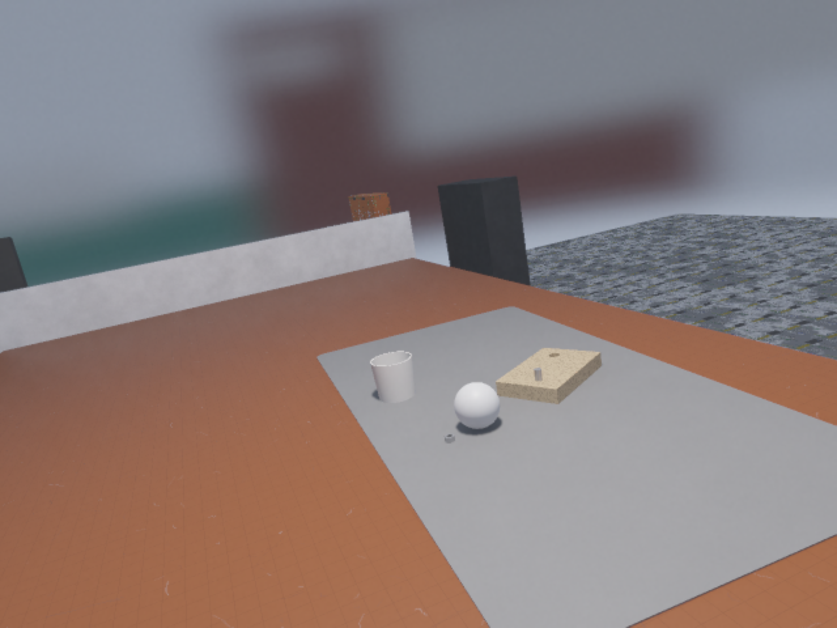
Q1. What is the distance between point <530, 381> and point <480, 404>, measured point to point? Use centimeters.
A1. 10 cm

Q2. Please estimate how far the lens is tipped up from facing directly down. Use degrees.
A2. 76°

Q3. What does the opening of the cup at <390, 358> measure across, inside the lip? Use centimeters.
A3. 5 cm

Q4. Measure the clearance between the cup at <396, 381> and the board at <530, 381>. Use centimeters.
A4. 10 cm

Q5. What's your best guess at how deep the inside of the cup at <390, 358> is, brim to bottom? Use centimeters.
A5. 4 cm

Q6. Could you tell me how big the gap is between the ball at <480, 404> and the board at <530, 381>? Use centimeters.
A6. 5 cm

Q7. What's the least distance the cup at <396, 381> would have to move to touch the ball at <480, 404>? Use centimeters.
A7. 10 cm

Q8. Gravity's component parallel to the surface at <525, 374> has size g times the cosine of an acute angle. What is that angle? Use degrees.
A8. 90°

